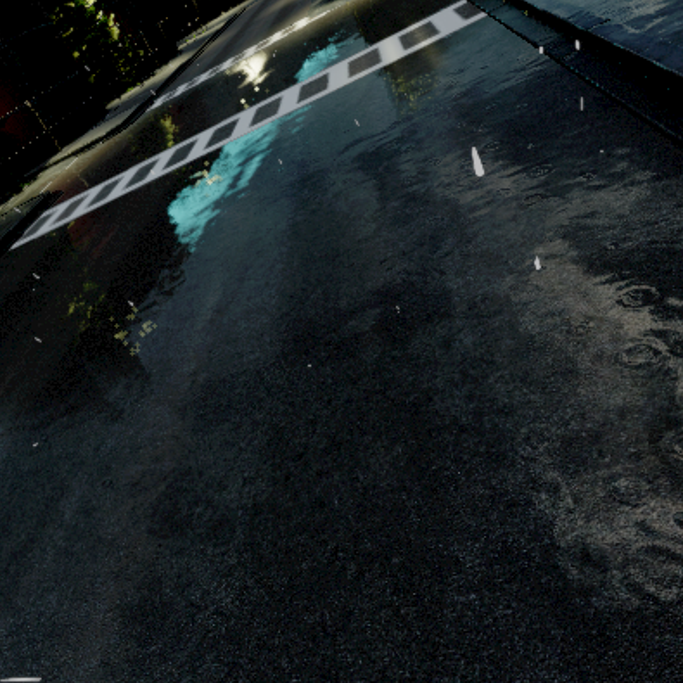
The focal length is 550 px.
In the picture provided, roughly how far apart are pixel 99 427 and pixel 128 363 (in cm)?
115

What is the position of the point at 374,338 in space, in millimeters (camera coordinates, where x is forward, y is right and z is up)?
(5297, 278, 28)

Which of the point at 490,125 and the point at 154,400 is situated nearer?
the point at 154,400

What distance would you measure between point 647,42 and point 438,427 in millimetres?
5981

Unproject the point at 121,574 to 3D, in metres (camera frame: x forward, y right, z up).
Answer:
(4.15, -1.74, -1.85)

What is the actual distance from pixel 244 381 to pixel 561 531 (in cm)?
324

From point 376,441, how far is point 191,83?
29.3 metres

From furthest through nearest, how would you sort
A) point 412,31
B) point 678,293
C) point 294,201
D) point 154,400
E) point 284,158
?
point 412,31, point 284,158, point 294,201, point 154,400, point 678,293

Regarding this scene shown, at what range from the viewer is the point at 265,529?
4.00 metres

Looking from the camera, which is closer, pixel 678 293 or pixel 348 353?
pixel 678 293

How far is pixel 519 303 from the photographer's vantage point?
4.91 m

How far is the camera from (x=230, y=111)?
1740cm

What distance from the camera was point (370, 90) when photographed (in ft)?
39.7

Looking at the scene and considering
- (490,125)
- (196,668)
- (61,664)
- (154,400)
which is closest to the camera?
(196,668)

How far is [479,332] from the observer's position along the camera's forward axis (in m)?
4.80

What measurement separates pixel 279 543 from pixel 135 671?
1.25m

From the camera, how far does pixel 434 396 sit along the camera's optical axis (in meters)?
4.42

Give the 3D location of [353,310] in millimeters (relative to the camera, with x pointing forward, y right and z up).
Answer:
(5800, 93, 317)

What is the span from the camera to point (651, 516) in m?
3.18

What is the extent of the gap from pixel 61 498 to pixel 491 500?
4.11 metres

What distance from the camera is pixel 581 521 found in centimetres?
328

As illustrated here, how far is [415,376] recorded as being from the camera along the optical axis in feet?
15.4

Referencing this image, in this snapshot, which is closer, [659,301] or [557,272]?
[659,301]
